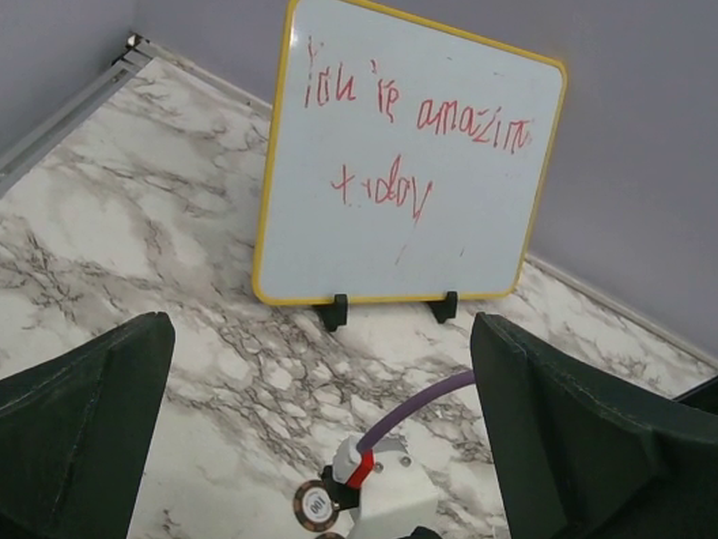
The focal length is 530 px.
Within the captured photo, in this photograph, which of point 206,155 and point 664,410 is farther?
point 206,155

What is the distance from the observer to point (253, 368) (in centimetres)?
47.8

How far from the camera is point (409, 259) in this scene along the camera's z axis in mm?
570

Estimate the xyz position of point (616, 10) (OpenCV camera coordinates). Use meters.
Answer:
(0.272, -0.273, 0.559)

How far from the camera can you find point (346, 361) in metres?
0.53

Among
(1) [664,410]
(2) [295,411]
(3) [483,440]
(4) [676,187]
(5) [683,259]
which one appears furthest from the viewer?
(5) [683,259]

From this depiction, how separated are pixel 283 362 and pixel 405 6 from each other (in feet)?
1.37

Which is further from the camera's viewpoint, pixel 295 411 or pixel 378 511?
pixel 295 411

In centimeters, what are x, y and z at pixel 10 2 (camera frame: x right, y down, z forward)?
(-29.5, -22.6, 43.3)

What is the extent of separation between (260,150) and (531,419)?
596 millimetres

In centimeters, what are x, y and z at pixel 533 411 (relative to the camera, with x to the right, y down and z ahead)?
(3.4, 2.7, 10.4)

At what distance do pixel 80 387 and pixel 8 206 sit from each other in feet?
1.47

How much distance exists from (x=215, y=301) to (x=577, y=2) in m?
0.49

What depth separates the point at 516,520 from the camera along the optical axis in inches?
4.53

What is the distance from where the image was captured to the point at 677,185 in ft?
2.25

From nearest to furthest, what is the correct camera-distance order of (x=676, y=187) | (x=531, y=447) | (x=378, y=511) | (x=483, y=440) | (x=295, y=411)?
1. (x=531, y=447)
2. (x=378, y=511)
3. (x=295, y=411)
4. (x=483, y=440)
5. (x=676, y=187)

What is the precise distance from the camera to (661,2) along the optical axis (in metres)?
0.55

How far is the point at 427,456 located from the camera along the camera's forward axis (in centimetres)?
51.2

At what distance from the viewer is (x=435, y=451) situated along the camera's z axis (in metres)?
0.52

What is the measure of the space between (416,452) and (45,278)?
1.196 feet

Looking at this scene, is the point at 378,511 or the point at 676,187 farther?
the point at 676,187

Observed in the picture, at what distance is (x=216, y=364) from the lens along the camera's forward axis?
464mm

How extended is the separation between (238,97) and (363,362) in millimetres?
395
